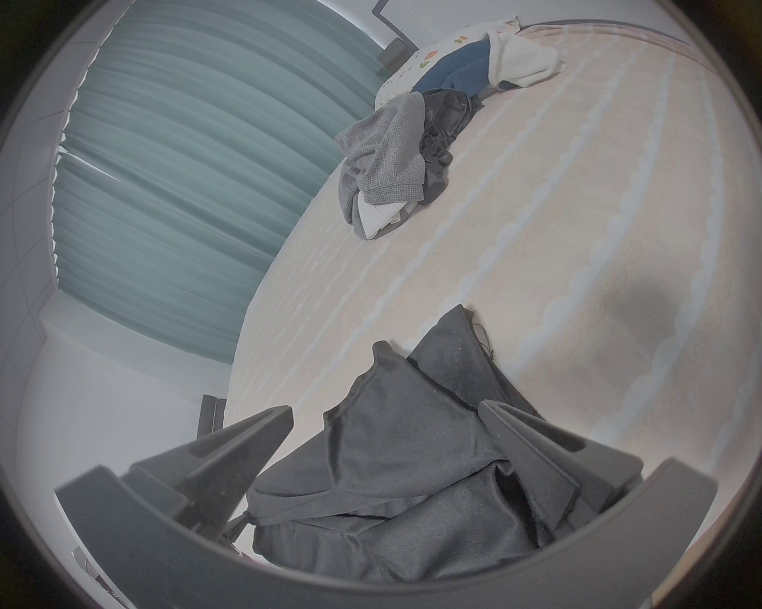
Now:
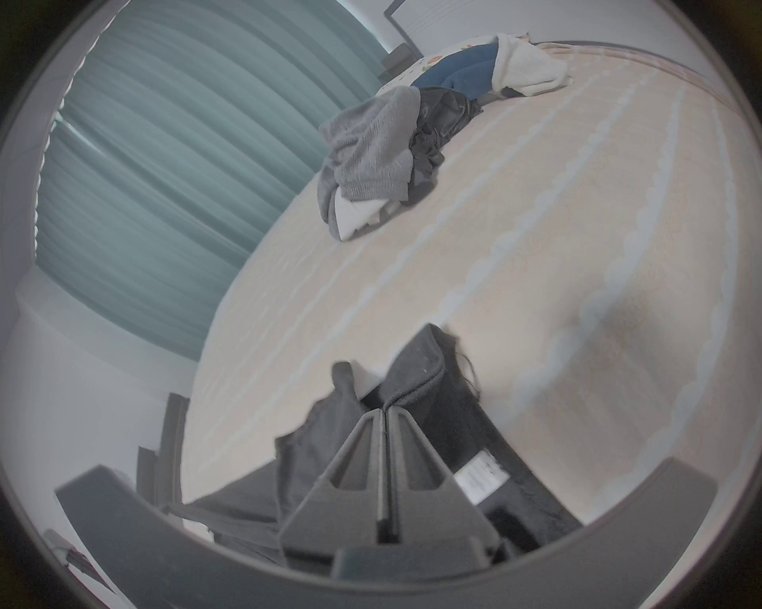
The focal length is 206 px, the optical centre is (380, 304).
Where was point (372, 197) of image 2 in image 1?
[393, 201]
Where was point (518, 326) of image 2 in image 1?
[520, 299]
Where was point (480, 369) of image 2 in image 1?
[491, 334]
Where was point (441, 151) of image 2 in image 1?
[448, 150]
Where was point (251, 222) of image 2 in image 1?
[271, 227]
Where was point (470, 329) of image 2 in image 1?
[483, 304]
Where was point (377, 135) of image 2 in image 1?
[391, 144]
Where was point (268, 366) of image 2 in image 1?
[309, 355]
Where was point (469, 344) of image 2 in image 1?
[482, 316]
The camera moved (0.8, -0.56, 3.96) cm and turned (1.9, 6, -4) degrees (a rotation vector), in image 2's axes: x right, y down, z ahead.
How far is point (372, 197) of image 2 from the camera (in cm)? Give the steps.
Match in image 1: (393, 201)
Lens distortion: too large to triangulate
Depth: about 21.8 cm
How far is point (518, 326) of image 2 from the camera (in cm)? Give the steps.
Match in image 1: (520, 299)
Lens distortion: too large to triangulate
Depth: about 11.0 cm
